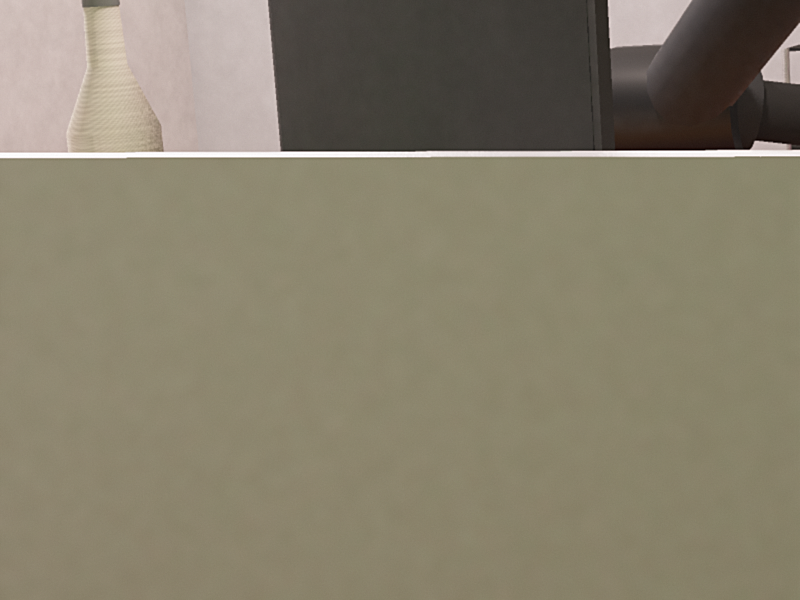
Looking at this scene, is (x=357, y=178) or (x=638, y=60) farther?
(x=638, y=60)

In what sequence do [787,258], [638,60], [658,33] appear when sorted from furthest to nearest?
[658,33]
[638,60]
[787,258]

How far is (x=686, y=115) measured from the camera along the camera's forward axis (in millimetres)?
1572

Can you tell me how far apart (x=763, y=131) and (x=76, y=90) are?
313.6cm

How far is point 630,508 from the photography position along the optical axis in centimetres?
86.8

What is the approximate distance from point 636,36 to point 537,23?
3.39 m

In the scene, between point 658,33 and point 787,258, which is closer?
point 787,258

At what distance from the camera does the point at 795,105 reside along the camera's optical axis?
1.62 meters

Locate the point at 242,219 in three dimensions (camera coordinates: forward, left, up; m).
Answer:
(0.961, 0.087, 0.045)

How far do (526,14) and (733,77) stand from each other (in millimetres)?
521

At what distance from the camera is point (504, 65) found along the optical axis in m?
1.05

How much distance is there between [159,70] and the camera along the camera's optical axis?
15.827ft

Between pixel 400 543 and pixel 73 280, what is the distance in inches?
10.19

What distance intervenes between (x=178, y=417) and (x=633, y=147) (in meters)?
0.73

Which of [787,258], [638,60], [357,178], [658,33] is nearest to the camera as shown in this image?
[787,258]

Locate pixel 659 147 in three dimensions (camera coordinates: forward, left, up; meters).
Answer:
(1.617, -0.242, 0.142)

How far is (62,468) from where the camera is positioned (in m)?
1.07

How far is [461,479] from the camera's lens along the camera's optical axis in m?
0.92

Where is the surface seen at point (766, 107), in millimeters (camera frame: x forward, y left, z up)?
(1619, -341, 179)

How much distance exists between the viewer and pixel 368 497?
37.54 inches

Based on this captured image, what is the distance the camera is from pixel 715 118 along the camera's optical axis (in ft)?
5.18

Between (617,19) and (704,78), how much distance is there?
2.89 m

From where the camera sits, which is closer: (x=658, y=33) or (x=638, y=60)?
(x=638, y=60)
